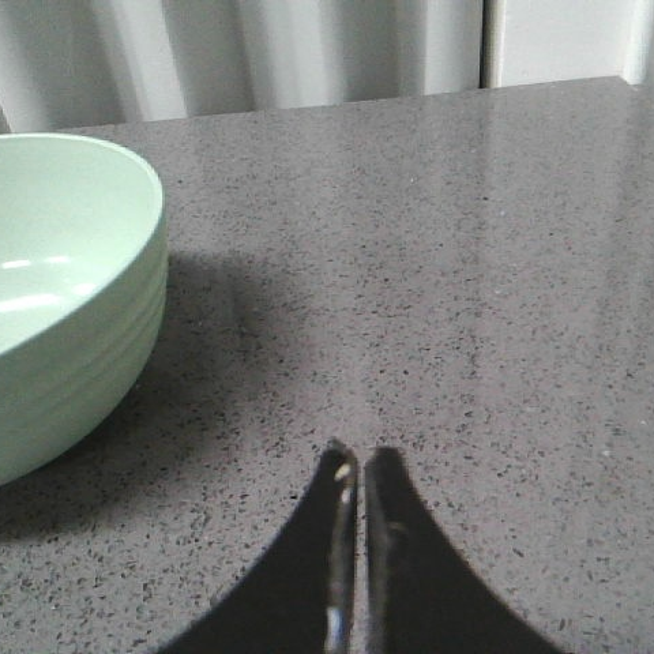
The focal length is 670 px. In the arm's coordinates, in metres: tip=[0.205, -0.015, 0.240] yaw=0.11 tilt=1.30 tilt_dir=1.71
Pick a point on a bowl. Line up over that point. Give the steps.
Bowl: pixel (14, 300)
Going straight down, the gripper lands: below the image
Gap right in the image: about -0.190 m
Gap up in the image: about 0.220 m
Image right, in the arm's axes = (cos(yaw), sin(yaw)) = (cos(0.11), sin(0.11)) = (0.994, 0.110)
Image up, in the arm's axes = (-sin(yaw), cos(yaw)) = (-0.110, 0.994)
Move = gap right * image right + gap up * image up = -0.190 * (0.994, 0.110) + 0.220 * (-0.110, 0.994) = (-0.213, 0.198) m
Target = tip + move = (0.205, -0.015) + (-0.213, 0.198) = (-0.008, 0.183) m
Length of the move = sqrt((-0.213)^2 + 0.198^2) = 0.291 m
Already lined up (within 0.02 m)? 0.291 >= 0.02, so no
